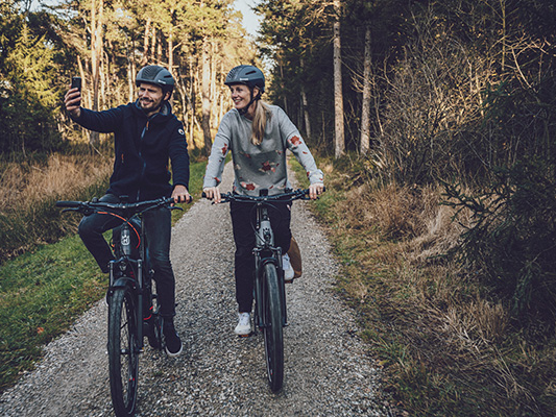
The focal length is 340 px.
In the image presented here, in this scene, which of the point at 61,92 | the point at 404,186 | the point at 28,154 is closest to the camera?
the point at 404,186

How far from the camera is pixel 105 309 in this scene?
4159 millimetres

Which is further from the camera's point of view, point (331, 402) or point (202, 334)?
point (202, 334)

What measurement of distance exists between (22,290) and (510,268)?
239 inches

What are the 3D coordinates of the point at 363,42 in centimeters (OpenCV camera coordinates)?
(389, -756, 1530)

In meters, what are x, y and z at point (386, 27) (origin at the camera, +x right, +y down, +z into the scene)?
(4.32, -7.21, 13.42)

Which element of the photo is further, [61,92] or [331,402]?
[61,92]

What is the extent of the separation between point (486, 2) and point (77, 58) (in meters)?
31.1

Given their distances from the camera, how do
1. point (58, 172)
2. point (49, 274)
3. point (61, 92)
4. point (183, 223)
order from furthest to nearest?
point (61, 92) → point (58, 172) → point (183, 223) → point (49, 274)

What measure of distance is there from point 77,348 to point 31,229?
482cm

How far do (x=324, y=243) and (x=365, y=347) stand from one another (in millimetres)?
3139

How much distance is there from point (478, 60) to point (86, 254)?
7750mm

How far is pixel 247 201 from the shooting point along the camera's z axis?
8.94 ft

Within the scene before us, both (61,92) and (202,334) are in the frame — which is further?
(61,92)

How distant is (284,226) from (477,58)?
538cm

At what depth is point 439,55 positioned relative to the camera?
653 cm

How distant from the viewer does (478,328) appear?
119 inches

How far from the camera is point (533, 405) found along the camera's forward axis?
220 centimetres

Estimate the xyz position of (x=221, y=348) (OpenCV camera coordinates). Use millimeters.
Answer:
(-540, 1344, 3215)

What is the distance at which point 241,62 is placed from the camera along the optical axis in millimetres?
26868

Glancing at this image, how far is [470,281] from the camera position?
3.78 m

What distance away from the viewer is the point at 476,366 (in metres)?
2.67

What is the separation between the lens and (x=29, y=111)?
583 inches
